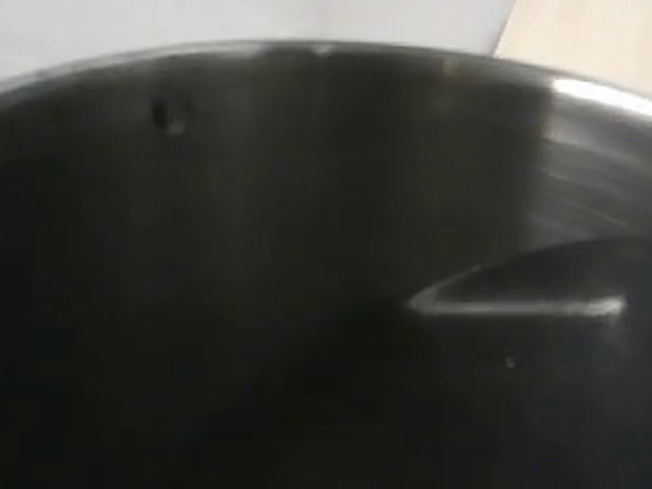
distance the spot at (439, 9) and the spot at (361, 11)
(in millimeters) Digits only.
Answer:
80
Tell me how far into the scene the spot at (386, 26) sits, measured from the camera. (in millimeters) Digits only.
Answer:
661
From where this photo was taken, how far away is the spot at (42, 43)? (in millimeters) Digits only.
Answer:
469
Please report the distance between the lens and the spot at (361, 11). (in millimeters) Digits only.
Answer:
646
What's the camera depth reading for the spot at (386, 22)? (in millimeters) Digits only.
Answer:
662
How far back from the lens is the spot at (439, 9)? (in millimeters) Digits only.
Answer:
702
Checking: how far is the spot at (386, 26) from the spot at (42, 43)? (in millimeters) Digits only.
Answer:
260
